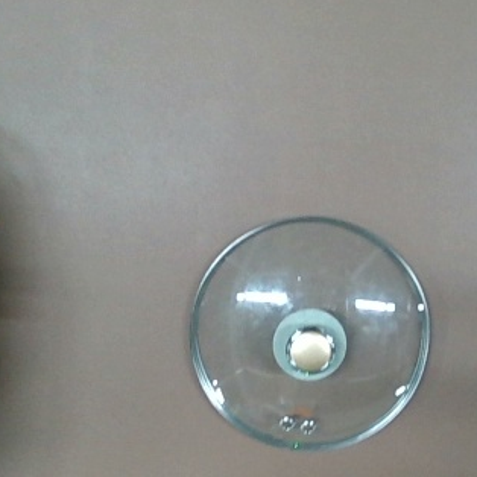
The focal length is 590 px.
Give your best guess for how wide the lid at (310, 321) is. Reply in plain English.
Somewhere near 240 mm.
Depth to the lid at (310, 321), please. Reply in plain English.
Close to 561 mm.
